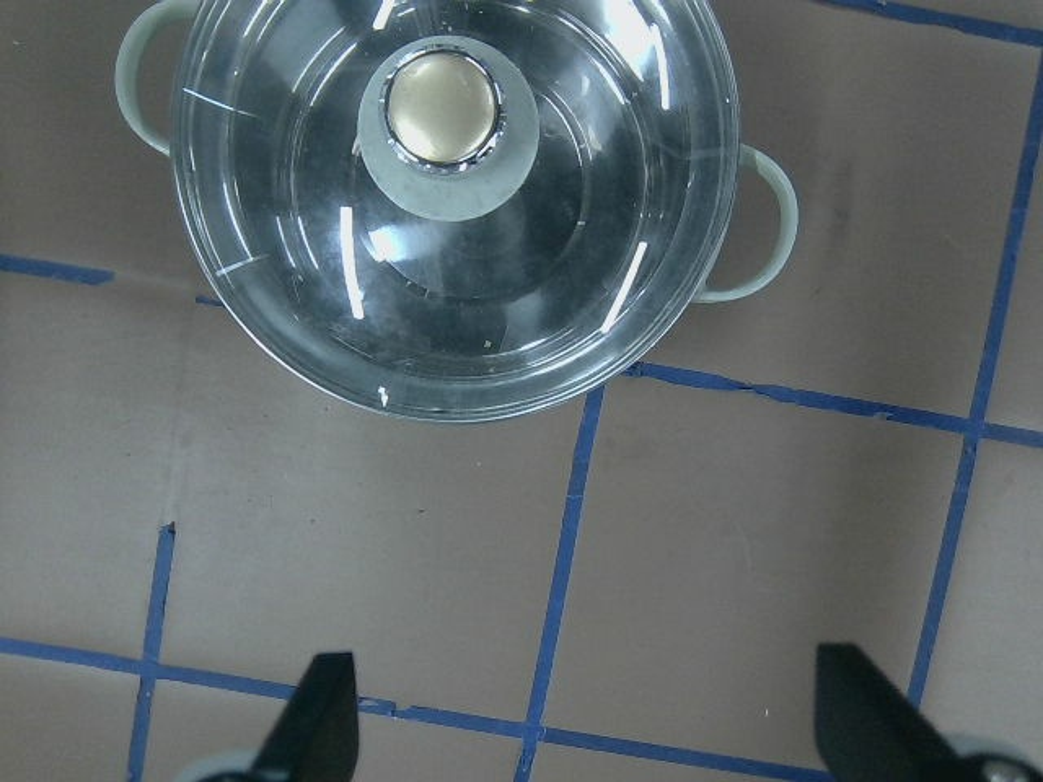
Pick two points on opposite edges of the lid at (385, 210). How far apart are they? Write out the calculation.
True size ≈ 23.3 cm
Edge pixels: (183, 210), (730, 210)
Apparent size = 730 − 183 = 547 px
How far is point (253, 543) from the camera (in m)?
0.471
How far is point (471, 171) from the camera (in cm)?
27.3
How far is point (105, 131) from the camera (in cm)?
45.3
